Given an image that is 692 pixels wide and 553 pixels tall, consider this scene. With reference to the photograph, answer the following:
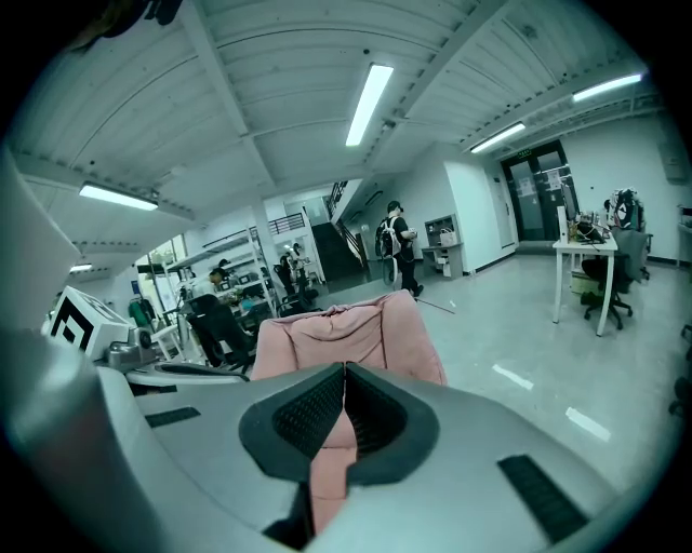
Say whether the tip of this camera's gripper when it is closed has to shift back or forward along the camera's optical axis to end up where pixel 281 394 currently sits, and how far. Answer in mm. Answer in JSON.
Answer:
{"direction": "back", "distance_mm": 48}

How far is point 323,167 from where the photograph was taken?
9.141ft

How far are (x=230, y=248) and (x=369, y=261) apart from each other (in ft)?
12.329

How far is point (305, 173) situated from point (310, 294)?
2.342 meters

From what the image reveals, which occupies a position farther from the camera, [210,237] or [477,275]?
[210,237]

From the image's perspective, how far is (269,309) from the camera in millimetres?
2618

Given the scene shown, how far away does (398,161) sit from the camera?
3.015 metres

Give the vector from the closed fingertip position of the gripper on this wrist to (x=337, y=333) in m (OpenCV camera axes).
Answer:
(-0.019, 0.129, 0.466)

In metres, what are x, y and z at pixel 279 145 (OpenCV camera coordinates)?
(-0.923, -1.943, 1.803)

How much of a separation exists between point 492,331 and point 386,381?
75.83 inches

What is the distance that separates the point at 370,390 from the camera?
0.249 feet

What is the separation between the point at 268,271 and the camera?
9.558ft

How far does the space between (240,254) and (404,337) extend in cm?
310.4

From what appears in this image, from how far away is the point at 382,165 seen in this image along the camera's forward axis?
3.047 m

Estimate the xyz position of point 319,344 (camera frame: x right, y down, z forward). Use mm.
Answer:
(-94, 227, 578)

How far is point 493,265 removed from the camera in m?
2.975

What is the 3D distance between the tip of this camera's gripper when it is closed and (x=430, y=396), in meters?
0.066

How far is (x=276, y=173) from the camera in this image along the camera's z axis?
2.475 metres

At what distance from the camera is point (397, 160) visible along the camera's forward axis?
2.962 metres

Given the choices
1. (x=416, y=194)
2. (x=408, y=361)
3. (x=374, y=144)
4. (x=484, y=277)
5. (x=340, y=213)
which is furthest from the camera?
(x=340, y=213)

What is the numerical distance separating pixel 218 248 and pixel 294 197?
2669 mm

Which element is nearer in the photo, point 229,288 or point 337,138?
point 337,138

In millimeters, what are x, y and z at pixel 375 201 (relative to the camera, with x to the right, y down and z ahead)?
(932, -2477, 4605)

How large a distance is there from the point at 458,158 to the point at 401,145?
134.3 centimetres

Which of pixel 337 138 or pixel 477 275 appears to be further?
pixel 477 275

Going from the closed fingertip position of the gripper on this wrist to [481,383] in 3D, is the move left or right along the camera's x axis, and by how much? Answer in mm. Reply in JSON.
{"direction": "right", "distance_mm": 958}

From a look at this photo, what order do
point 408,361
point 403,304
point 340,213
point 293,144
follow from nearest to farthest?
point 408,361 → point 403,304 → point 293,144 → point 340,213
